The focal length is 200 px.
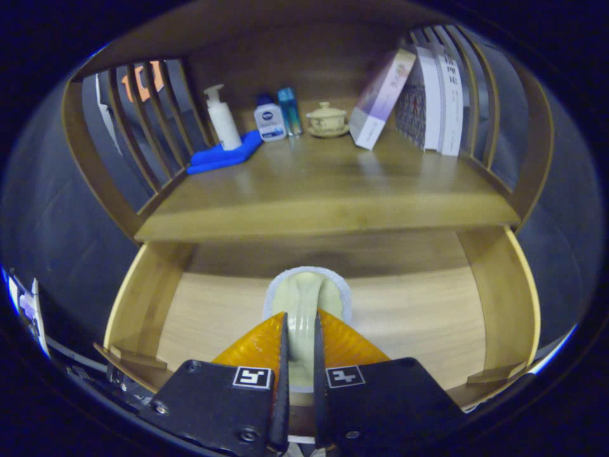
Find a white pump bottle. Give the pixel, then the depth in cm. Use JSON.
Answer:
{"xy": [222, 118], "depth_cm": 33.8}

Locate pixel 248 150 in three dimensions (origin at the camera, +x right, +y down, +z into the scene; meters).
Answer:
(-0.108, -0.176, 0.362)

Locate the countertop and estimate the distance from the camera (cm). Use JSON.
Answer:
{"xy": [326, 190], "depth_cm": 23.6}

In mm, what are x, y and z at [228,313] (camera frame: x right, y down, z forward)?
(-109, 140, 253)

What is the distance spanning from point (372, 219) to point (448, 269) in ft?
0.63

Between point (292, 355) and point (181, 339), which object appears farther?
point (181, 339)

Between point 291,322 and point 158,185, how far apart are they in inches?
13.41

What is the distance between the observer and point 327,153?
320 millimetres

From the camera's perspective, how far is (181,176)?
13.38 inches

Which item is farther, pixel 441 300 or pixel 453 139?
pixel 453 139

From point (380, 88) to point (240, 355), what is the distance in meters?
0.39

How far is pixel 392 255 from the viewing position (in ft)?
0.96

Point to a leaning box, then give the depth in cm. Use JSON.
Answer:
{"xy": [382, 98], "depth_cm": 23.4}

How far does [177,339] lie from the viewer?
8.53 inches

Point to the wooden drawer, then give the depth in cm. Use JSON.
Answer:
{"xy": [142, 304], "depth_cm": 20.5}

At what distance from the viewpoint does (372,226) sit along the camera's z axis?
0.593 feet

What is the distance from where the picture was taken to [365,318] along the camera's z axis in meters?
0.23

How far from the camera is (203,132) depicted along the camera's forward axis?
41.5 centimetres

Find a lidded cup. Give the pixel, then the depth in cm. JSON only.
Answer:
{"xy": [326, 119], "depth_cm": 34.0}

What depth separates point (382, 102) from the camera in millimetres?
241

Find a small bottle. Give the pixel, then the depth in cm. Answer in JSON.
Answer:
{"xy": [269, 120], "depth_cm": 37.9}

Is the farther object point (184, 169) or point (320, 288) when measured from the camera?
point (184, 169)

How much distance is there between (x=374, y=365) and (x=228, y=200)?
0.25 m
